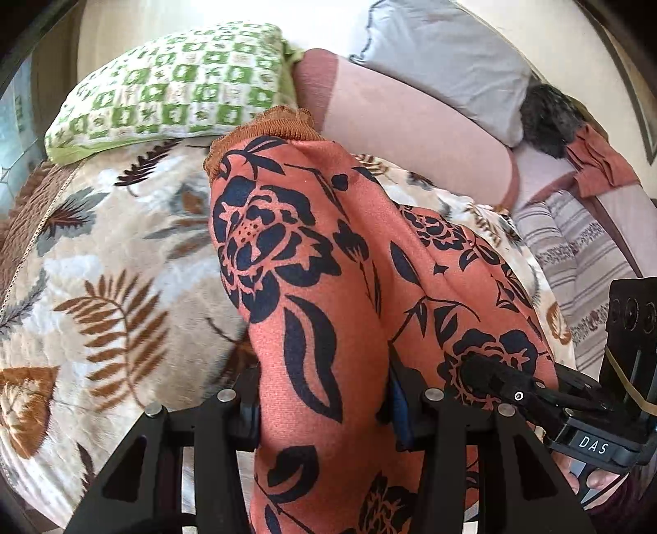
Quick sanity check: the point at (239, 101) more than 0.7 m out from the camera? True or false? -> false
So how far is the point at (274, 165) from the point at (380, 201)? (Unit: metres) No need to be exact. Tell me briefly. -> About 0.07 m apart.
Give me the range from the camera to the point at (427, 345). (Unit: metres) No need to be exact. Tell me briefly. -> 0.12 m.
